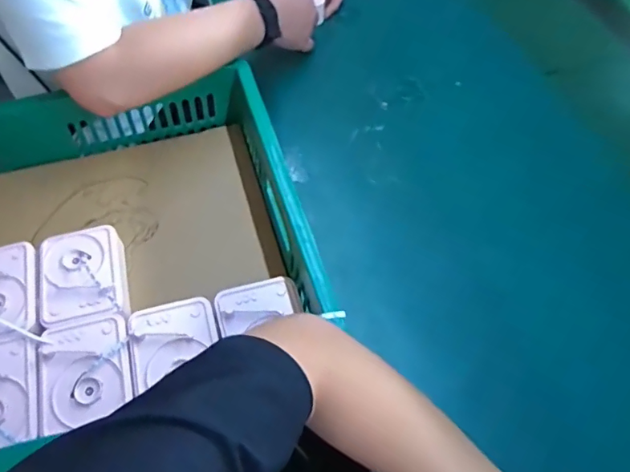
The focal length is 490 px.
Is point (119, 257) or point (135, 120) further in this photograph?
point (135, 120)

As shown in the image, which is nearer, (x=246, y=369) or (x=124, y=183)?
(x=246, y=369)

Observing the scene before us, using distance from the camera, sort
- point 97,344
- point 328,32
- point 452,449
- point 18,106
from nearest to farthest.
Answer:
point 452,449, point 97,344, point 18,106, point 328,32

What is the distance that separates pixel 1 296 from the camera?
52.9cm

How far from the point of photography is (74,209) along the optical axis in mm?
654

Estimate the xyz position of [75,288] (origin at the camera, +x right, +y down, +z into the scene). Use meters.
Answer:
(-0.282, 0.062, 0.539)

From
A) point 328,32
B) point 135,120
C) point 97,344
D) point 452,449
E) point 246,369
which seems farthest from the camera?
point 328,32

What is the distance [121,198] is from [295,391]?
1.493 feet

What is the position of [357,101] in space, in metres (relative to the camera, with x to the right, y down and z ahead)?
(0.059, -0.200, 0.735)

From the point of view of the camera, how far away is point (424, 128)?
0.711 metres

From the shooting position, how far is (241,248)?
693mm

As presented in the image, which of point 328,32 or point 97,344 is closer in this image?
point 97,344

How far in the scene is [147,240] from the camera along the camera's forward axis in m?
0.636

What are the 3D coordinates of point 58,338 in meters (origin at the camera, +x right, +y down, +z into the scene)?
(-0.289, 0.116, 0.515)

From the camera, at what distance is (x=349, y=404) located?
0.354m

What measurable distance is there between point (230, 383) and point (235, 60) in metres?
0.503

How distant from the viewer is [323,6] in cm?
81.2

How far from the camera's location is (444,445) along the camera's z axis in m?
0.362

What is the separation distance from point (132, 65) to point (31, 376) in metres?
0.374

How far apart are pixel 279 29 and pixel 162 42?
0.185 meters

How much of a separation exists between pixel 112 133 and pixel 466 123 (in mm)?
518

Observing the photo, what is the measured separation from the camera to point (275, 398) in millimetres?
321

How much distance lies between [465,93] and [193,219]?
0.441 meters
